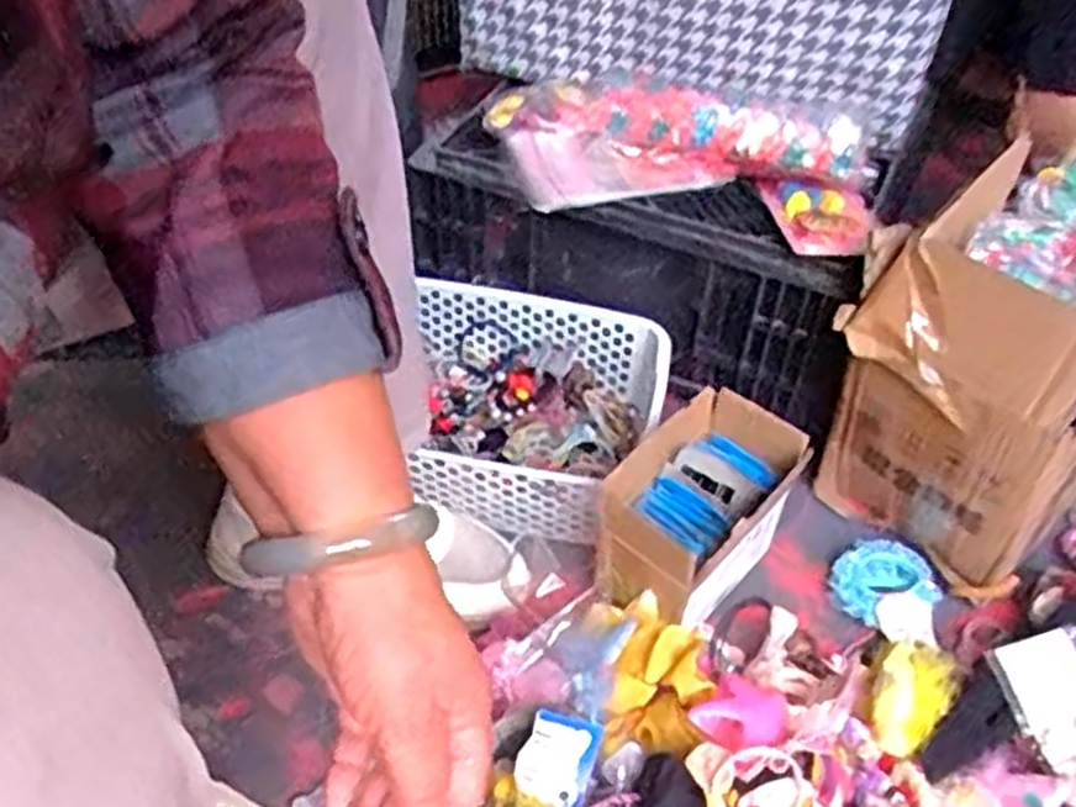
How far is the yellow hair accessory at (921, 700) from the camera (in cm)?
63.1
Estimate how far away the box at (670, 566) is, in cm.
67.8
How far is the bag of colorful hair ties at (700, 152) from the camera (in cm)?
78.2
